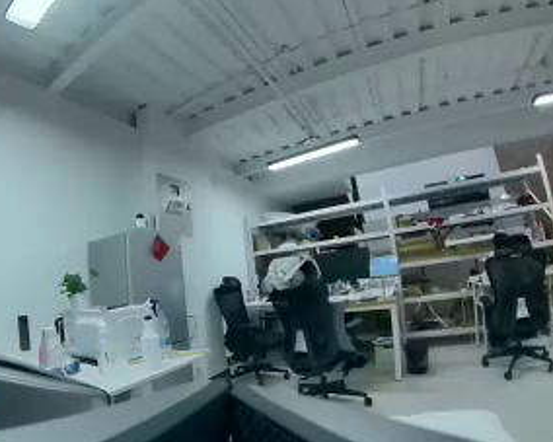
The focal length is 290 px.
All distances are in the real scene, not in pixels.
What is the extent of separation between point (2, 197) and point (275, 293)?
1976 millimetres

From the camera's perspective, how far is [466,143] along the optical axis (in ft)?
11.631

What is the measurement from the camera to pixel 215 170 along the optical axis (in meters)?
3.720

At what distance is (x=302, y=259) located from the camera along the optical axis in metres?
1.962

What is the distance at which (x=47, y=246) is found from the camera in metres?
1.595

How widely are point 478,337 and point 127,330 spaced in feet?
10.879

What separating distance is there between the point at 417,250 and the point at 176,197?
8.782ft

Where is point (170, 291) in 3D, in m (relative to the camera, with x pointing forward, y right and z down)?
(1.913, -0.736, 0.492)

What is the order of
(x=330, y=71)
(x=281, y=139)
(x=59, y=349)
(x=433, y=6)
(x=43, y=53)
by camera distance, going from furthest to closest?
1. (x=281, y=139)
2. (x=330, y=71)
3. (x=433, y=6)
4. (x=43, y=53)
5. (x=59, y=349)

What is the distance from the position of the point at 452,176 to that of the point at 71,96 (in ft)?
19.399

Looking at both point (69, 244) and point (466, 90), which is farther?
point (466, 90)

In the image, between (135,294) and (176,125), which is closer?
(135,294)

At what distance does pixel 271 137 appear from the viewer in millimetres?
3745

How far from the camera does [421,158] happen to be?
12.446ft

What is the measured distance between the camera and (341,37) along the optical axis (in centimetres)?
215.8

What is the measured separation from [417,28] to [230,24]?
1474mm

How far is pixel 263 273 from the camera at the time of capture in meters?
3.927

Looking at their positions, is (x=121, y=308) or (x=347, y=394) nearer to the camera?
(x=121, y=308)

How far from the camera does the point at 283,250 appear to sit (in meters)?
3.919

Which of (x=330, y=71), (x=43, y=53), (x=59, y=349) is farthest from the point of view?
(x=330, y=71)

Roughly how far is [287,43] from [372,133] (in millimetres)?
1904

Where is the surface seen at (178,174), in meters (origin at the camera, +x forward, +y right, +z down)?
(2.738, -0.951, -0.470)

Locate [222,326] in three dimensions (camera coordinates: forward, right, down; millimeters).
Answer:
(2902, -544, 1105)
